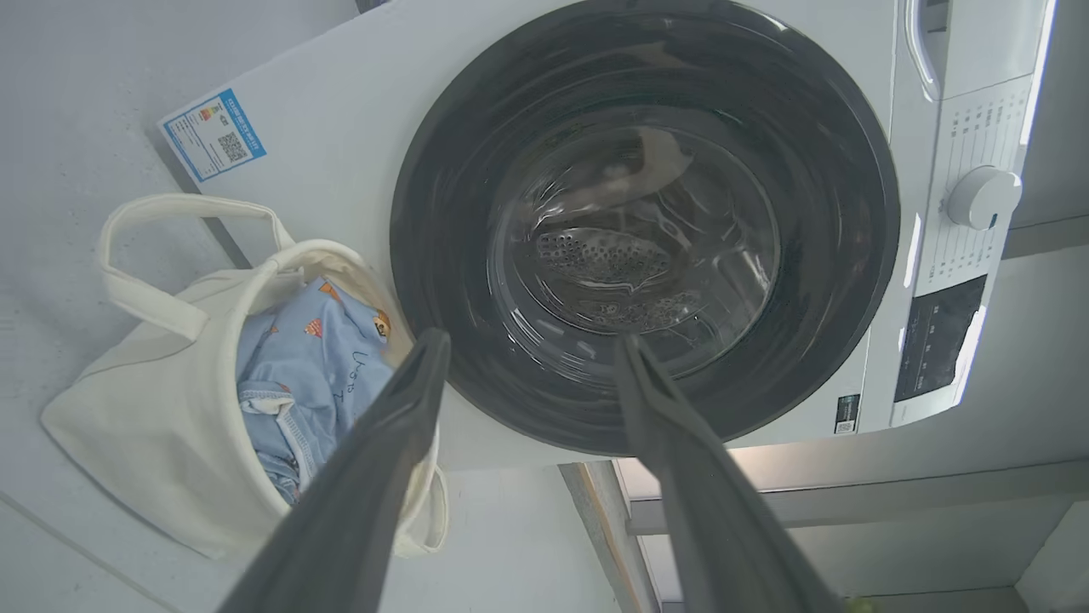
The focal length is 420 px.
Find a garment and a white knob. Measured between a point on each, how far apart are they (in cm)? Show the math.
Garment: pixel (311, 371), depth: about 40.4 cm
White knob: pixel (984, 197), depth: about 36.7 cm
Difference in the image plane: about 65.1 cm
Depth difference = 40.4 - 36.7 = 3.7 cm
Straight-line distance = sqrt(difference in the image plane^2 + depth difference^2) = sqrt(65.1^2 + 3.7^2) = 65.2 cm
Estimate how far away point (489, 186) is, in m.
0.419
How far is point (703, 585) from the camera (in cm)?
6.2
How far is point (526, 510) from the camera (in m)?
1.277
